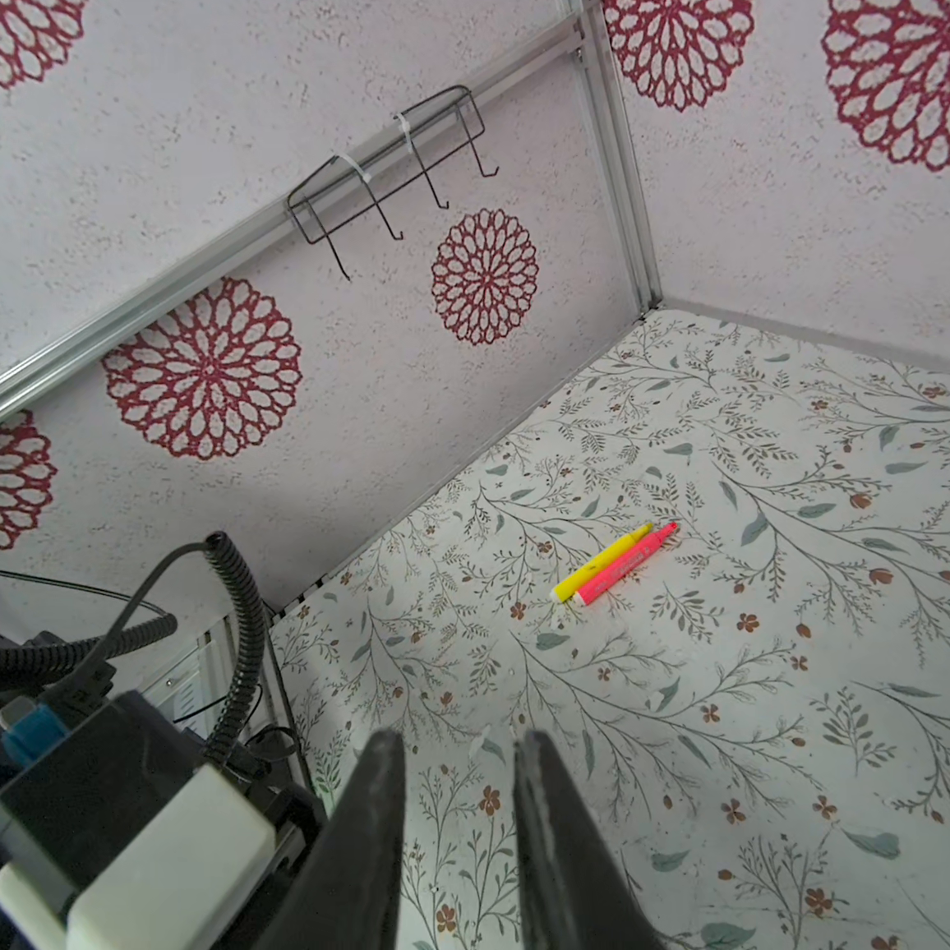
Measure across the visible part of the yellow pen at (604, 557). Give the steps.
Real span ≈ 11.6 cm
Opposite edges: (554, 599), (645, 524)
Span in the image = √((645 − 554)² + (599 − 524)²) = 118 px
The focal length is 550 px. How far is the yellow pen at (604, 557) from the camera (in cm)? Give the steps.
Depth = focal length × real span ÷ span in the image = 550 × 11.6 ÷ 118 = 54.1 cm
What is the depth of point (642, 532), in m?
0.549
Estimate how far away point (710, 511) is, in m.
0.543
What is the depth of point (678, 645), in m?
0.464
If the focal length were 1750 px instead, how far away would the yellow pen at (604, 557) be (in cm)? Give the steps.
Depth = focal length × real span ÷ span in the image = 1750 × 11.6 ÷ 118 = 172.0 cm
